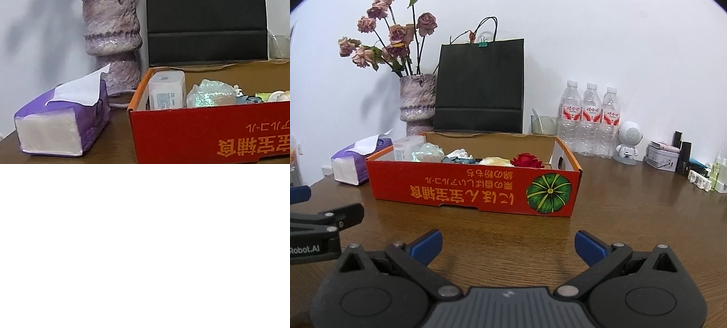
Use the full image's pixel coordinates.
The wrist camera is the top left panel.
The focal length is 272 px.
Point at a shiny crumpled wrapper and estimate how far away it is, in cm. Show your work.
Pixel: (210, 94)
Edges: (188, 94), (236, 91)
Apparent size = sqrt((236 - 188)^2 + (94 - 91)^2) = 48 px
Physical size ≈ 5.7 cm
Distance = focal length * physical size / apparent size = 272 * 5.7 / 48 = 32.3 cm
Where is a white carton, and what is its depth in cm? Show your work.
Pixel: (166, 91)
Edges: (148, 91), (185, 89)
Apparent size = sqrt((185 - 148)^2 + (91 - 89)^2) = 37 px
Physical size ≈ 4.4 cm
Distance = focal length * physical size / apparent size = 272 * 4.4 / 37 = 32.3 cm
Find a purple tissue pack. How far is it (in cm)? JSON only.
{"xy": [65, 121], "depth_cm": 30.8}
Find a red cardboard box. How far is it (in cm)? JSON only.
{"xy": [259, 138], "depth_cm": 27.4}
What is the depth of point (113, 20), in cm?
54.0
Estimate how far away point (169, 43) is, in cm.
55.5
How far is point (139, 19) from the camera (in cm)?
64.2
